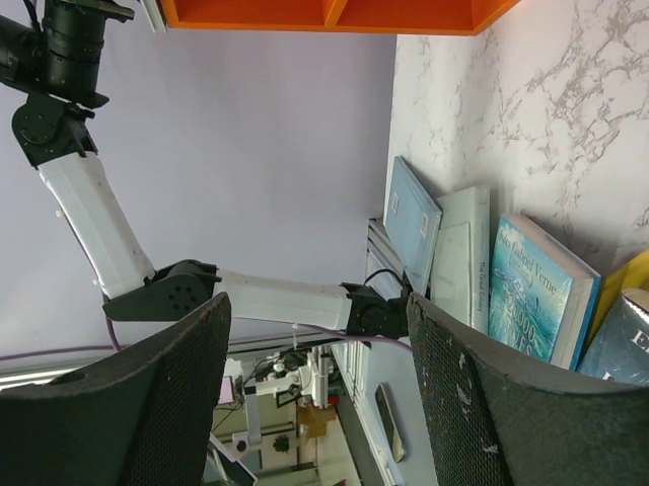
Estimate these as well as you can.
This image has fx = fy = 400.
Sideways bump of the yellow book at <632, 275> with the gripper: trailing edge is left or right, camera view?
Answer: left
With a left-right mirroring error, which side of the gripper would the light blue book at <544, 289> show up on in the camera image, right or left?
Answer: left
